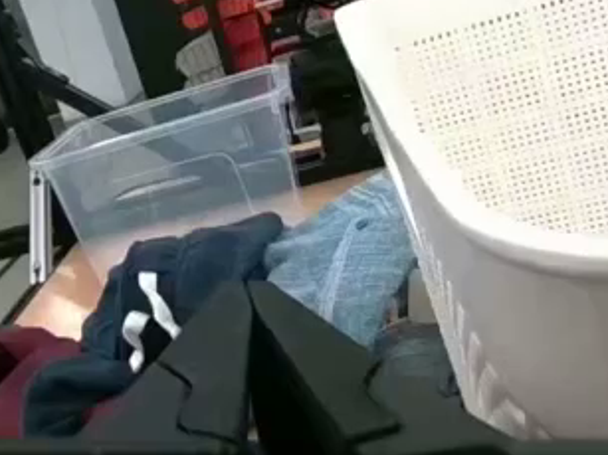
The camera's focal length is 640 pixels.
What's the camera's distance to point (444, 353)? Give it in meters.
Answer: 0.364
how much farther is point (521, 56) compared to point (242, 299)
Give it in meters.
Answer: 0.227
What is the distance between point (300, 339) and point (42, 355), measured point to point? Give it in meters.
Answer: 0.401
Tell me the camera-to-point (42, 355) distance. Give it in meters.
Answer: 0.430
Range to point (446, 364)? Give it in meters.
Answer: 0.362
